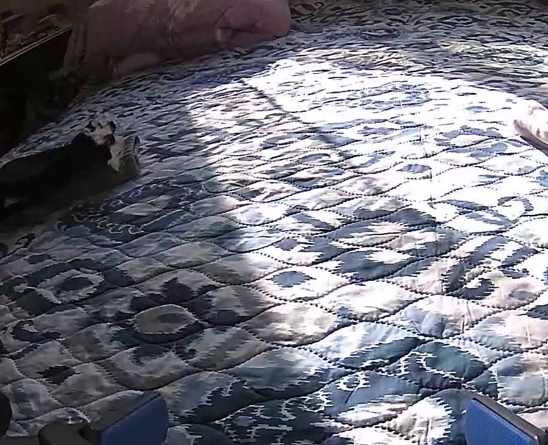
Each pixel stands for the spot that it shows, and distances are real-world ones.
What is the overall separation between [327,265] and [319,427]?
163 mm

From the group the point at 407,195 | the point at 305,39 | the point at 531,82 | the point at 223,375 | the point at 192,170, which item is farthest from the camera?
the point at 305,39

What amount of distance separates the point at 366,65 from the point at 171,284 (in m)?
0.700

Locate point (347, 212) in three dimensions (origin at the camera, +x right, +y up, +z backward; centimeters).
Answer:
(7.6, 1.1, -46.9)

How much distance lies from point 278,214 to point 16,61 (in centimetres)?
148.6

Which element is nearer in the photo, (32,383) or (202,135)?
(32,383)

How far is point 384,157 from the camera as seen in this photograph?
0.550 m

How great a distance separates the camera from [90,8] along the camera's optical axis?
1258 millimetres

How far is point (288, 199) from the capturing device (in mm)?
507

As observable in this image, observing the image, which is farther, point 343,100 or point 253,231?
point 343,100

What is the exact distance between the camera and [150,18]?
1236mm

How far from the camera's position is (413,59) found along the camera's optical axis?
92.9cm

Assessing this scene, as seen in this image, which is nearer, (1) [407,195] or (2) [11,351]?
(2) [11,351]

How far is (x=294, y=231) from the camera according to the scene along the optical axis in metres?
0.457

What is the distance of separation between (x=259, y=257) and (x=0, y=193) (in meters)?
0.433

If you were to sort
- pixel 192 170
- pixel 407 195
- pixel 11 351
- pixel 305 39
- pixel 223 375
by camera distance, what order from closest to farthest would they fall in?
pixel 223 375
pixel 11 351
pixel 407 195
pixel 192 170
pixel 305 39

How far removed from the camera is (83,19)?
126.6cm

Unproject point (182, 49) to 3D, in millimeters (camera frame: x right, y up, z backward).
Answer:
(-280, 528, -1300)

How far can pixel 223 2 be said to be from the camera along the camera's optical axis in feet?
4.063

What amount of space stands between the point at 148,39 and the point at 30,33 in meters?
0.799

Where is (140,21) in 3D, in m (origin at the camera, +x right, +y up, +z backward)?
(-0.404, 0.611, -1.241)

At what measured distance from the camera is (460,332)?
314 mm

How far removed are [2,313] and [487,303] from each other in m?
0.492
